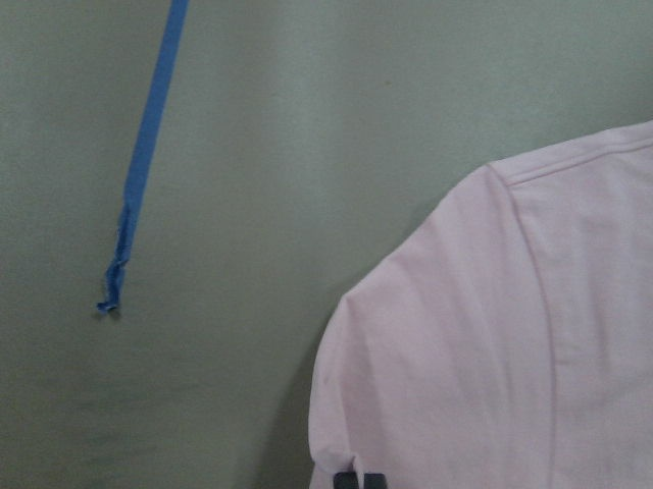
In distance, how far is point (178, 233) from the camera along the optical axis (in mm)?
227

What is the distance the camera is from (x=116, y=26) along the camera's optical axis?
0.26 m

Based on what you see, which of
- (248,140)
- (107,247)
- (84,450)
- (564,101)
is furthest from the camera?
(564,101)

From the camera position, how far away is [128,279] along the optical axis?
0.715 ft

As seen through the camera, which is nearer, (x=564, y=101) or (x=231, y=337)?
(x=231, y=337)

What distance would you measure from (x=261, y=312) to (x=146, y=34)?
17.0cm

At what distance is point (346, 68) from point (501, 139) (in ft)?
0.31

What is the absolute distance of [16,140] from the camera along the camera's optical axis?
0.24 metres

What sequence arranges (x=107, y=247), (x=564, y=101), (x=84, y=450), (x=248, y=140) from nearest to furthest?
(x=84, y=450)
(x=107, y=247)
(x=248, y=140)
(x=564, y=101)

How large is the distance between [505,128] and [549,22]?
3.30 inches

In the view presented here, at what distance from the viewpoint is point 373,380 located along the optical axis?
0.21 m

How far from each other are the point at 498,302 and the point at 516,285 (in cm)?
1.3

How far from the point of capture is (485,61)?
272mm

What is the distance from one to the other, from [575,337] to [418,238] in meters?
0.09

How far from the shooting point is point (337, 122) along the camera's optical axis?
0.25 meters

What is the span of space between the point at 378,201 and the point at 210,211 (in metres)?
0.08

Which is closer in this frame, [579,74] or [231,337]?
[231,337]

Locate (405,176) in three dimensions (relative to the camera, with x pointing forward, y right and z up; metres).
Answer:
(0.245, 0.040, 0.036)

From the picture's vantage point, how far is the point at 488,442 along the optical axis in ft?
0.67

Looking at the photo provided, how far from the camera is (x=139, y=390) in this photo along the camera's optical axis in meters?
0.20

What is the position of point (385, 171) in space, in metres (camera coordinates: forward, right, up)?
(0.245, 0.030, 0.039)

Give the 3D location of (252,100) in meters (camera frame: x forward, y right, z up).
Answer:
(0.253, -0.040, 0.079)
